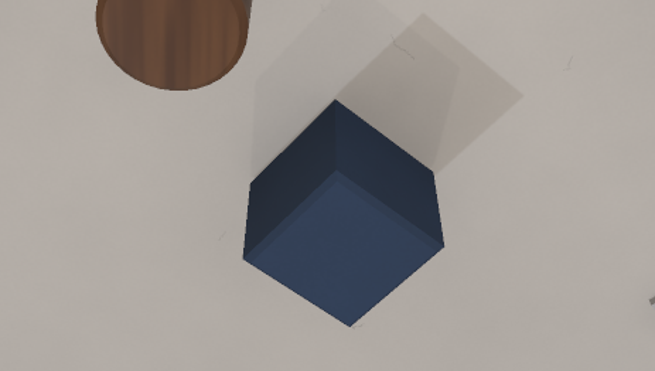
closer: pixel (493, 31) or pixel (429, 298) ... Pixel (493, 31).
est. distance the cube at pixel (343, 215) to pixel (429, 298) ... 6 centimetres.
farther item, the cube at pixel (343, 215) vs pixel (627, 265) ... Pixel (627, 265).
